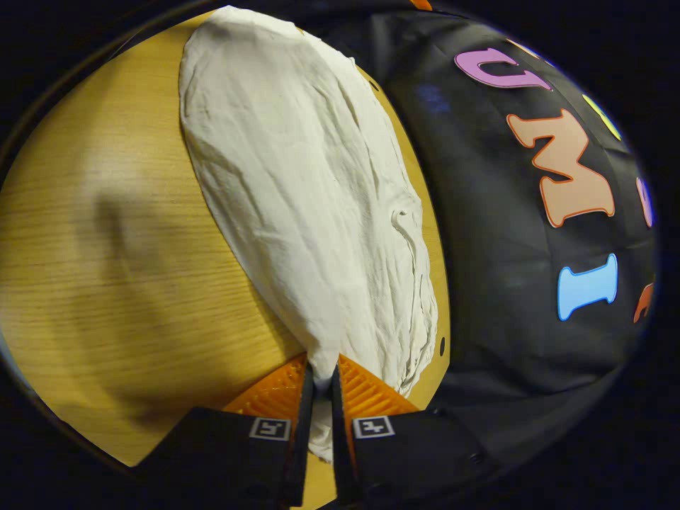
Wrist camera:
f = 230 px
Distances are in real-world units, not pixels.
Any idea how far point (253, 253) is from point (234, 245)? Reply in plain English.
From point (253, 253) to point (234, 245) it is 1.2 centimetres.
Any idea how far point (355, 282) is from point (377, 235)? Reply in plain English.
From point (355, 282) to point (377, 235) it is 6.0 centimetres.
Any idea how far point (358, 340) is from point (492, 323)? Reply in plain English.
From point (358, 340) to point (492, 323) it is 61.8 centimetres.
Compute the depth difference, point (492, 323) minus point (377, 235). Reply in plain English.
The depth of point (492, 323) minus the depth of point (377, 235) comes out to 34.4 centimetres.
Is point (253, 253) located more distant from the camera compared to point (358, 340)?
No
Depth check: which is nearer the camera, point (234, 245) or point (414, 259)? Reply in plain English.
Point (234, 245) and point (414, 259) differ in depth, and the closer of them is point (234, 245).
